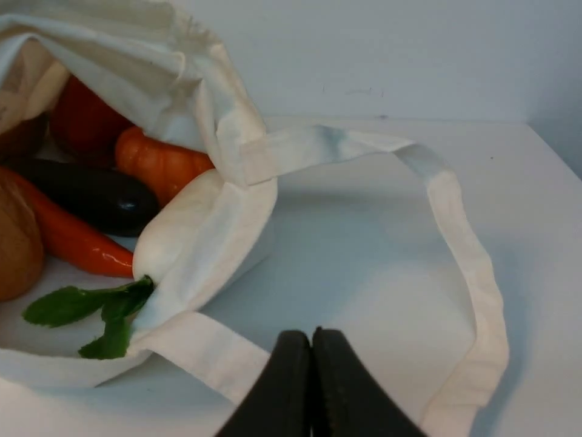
| depth at the spot at pixel column 400, row 394 (meters) | 0.30 |
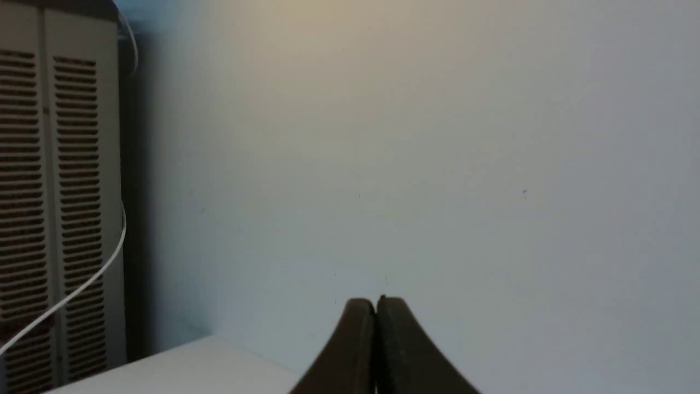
| depth at the spot at pixel column 459, row 106 (meters) | 0.52 |
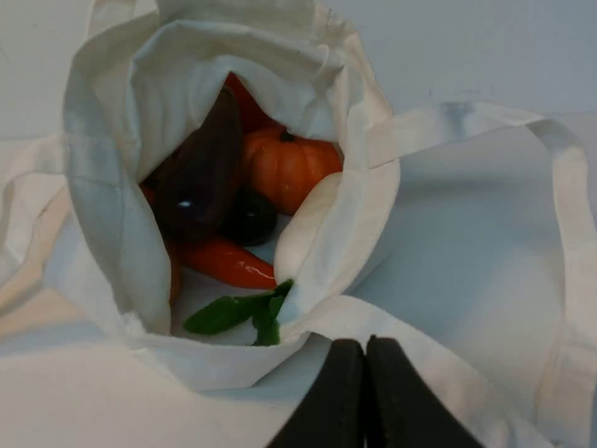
| depth at the spot at pixel column 292, row 87 (meters) | 0.38 |
